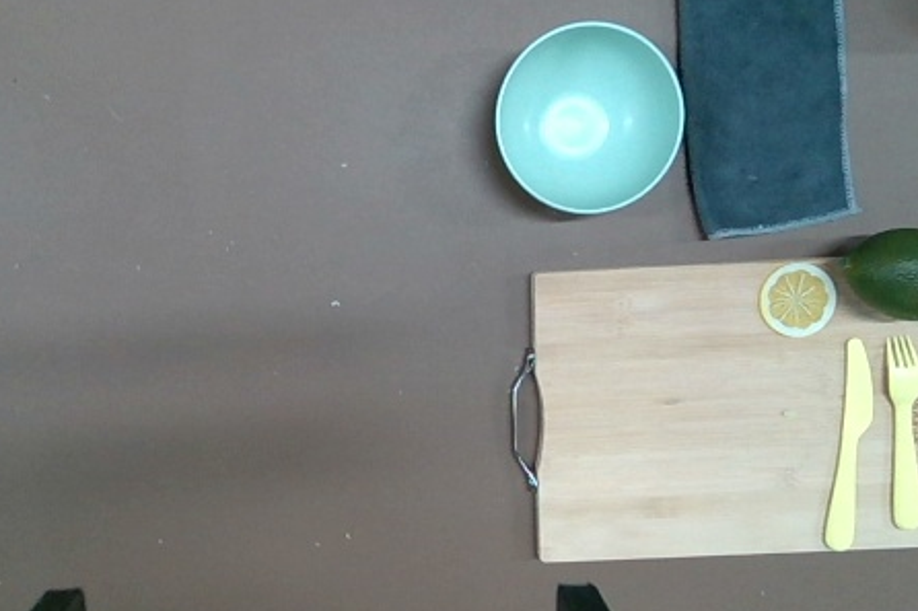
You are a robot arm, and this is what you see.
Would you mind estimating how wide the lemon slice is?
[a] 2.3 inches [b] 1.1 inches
[a]
